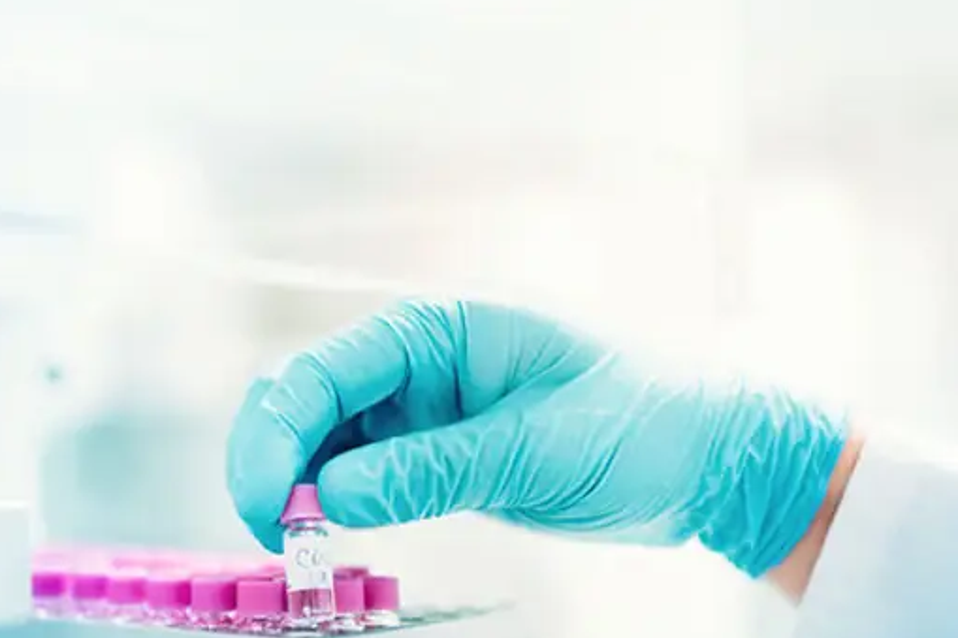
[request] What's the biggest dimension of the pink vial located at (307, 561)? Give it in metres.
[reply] About 0.033 m.
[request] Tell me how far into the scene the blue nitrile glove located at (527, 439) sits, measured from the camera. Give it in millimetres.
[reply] Close to 495 mm.
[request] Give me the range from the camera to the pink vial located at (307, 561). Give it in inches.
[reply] 17.6 in.
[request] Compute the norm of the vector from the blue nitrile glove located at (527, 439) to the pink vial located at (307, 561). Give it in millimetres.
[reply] I get 79 mm.
